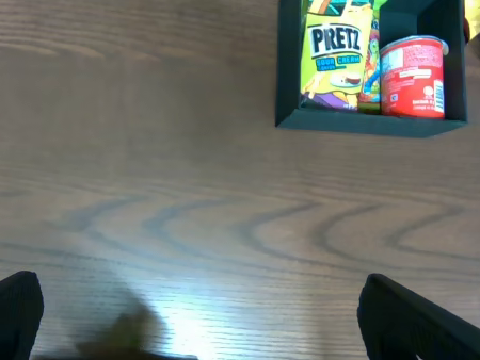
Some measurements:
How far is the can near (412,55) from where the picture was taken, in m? approximately 0.404 metres
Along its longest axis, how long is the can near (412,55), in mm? approximately 96 millimetres
